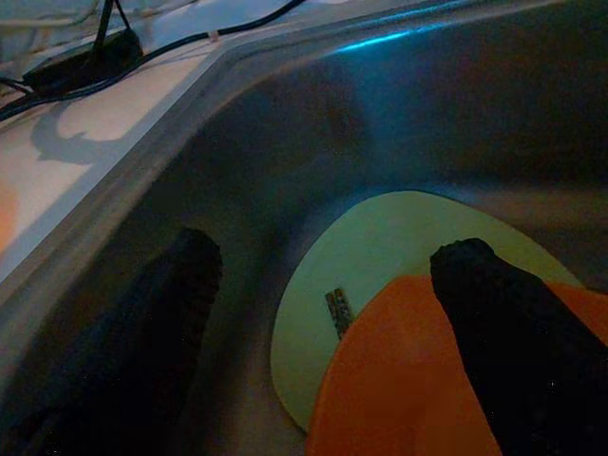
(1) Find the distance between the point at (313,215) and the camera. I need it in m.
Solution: 0.362 m
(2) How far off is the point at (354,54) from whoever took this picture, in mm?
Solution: 295 mm
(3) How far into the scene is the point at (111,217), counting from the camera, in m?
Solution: 0.209 m
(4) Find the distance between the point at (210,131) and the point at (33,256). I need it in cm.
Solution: 13.7 cm
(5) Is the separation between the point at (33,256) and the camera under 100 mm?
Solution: No
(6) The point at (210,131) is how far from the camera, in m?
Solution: 0.276 m
